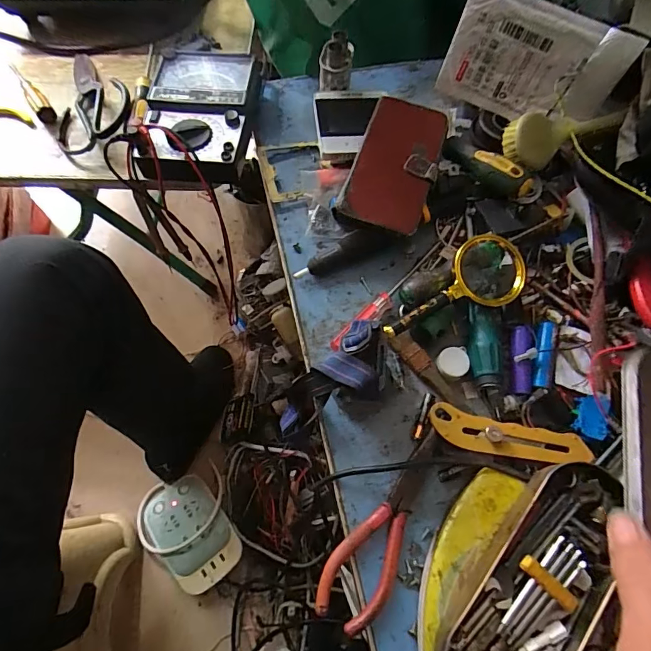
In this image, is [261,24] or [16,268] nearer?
[16,268]

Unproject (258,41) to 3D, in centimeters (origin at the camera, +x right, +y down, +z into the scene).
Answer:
(-10.1, -42.6, 64.9)

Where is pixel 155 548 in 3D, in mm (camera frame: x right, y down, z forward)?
(-282, 371, 720)

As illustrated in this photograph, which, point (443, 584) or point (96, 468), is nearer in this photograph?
point (443, 584)

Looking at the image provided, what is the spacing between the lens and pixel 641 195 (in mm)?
388

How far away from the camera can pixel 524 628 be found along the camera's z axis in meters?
0.289

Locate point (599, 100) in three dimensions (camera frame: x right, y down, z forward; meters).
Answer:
(0.278, -0.228, 0.439)

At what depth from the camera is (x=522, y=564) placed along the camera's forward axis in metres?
0.296

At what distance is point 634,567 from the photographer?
0.228 m

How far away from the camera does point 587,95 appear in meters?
0.437

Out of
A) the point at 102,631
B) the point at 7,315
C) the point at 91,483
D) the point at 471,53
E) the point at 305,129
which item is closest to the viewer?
the point at 7,315

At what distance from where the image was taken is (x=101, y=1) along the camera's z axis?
550 millimetres

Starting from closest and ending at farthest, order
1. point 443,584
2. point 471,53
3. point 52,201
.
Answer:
1. point 443,584
2. point 471,53
3. point 52,201

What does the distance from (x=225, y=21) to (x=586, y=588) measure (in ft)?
2.501

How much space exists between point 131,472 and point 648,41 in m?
0.947

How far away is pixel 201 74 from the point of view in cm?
50.6

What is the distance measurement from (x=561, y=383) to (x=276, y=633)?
1.904 ft

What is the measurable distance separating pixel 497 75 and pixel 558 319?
0.268m

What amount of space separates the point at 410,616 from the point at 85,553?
1.743 ft

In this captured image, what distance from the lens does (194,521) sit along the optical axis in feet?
2.436

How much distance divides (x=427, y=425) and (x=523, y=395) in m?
0.092

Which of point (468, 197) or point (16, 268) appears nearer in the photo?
point (16, 268)

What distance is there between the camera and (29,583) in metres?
0.355
